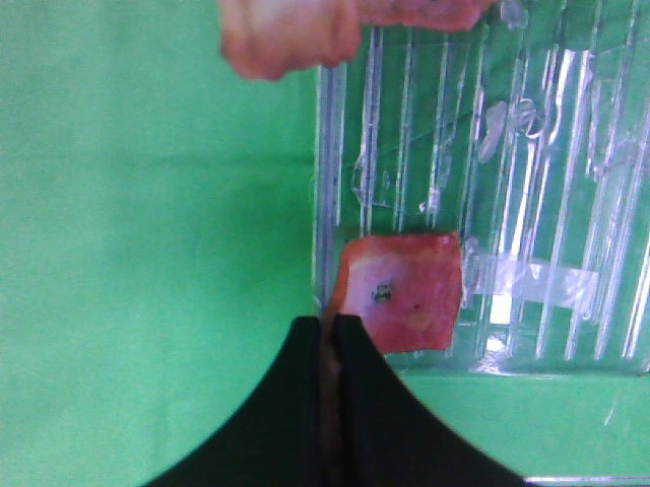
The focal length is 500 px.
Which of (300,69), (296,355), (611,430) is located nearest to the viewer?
(296,355)

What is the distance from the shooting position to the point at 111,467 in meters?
0.191

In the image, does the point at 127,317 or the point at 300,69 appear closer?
the point at 300,69

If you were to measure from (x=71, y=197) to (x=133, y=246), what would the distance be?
0.024 meters

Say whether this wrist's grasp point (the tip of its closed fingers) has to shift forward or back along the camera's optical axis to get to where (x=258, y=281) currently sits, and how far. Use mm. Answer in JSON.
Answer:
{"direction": "forward", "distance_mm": 50}

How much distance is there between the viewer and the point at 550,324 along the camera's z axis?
17.9cm

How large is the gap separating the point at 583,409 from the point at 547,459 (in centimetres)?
2.5

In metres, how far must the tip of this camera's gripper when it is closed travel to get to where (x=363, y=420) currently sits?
0.046

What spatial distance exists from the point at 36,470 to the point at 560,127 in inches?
8.76

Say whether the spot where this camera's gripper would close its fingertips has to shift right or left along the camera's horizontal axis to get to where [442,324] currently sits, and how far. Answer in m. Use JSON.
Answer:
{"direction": "right", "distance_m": 0.040}

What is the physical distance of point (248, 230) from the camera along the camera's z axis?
165 millimetres

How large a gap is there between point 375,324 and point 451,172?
0.183 ft

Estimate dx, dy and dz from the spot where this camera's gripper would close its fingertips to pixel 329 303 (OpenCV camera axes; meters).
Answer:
(0.002, -0.004, 0.049)

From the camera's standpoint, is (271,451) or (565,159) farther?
(565,159)

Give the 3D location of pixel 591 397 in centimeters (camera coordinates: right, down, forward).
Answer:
(10.1, 6.6, 19.0)

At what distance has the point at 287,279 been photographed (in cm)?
17.1

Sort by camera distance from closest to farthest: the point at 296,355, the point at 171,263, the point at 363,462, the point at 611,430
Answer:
1. the point at 363,462
2. the point at 296,355
3. the point at 171,263
4. the point at 611,430

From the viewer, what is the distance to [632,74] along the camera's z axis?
0.156 metres

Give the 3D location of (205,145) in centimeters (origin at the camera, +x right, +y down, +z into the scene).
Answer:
(-3.7, -2.4, 15.7)

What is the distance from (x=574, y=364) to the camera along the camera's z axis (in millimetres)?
184

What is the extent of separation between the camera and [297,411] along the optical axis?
0.255ft

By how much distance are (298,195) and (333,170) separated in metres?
0.014

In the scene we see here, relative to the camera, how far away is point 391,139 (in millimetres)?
158

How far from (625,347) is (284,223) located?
0.430 ft

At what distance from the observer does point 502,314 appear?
177mm

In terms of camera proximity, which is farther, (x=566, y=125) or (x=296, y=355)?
(x=566, y=125)

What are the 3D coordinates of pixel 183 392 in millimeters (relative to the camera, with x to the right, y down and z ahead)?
(-51, 62, 182)
